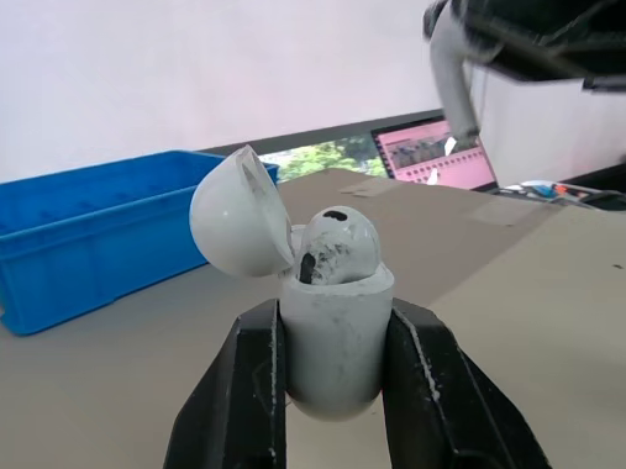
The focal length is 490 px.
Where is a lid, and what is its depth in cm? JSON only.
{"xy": [240, 225], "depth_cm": 8.0}
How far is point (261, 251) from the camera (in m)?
0.081
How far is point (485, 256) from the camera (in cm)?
47.0
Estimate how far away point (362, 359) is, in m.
0.082
